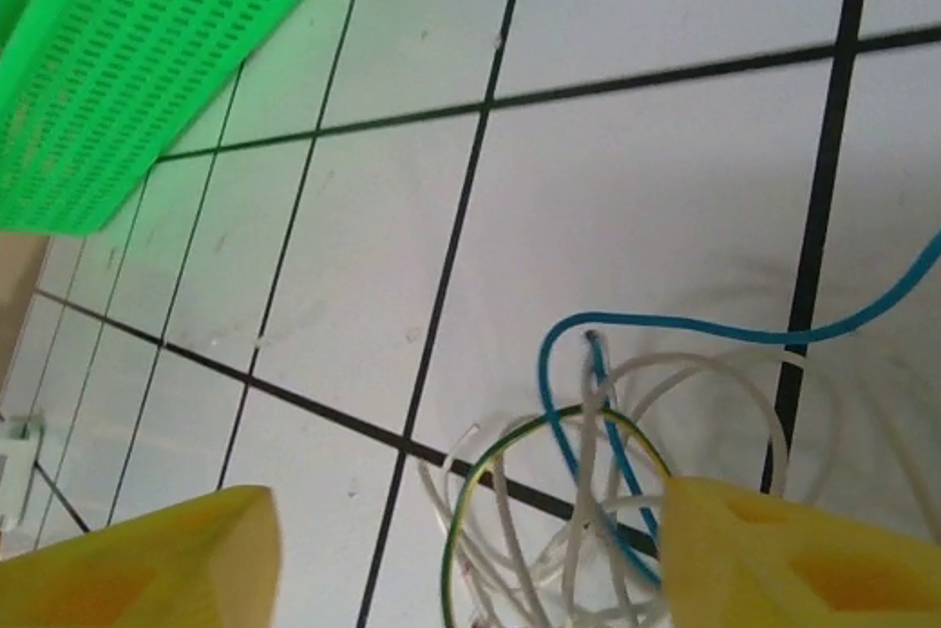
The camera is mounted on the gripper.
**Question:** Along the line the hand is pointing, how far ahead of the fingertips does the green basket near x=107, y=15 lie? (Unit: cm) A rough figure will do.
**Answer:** 24 cm

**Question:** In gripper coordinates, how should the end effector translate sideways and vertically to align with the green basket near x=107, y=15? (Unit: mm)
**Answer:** left by 146 mm, up by 31 mm

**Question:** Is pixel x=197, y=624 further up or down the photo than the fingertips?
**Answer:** down

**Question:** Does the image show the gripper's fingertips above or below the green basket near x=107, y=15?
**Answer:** below

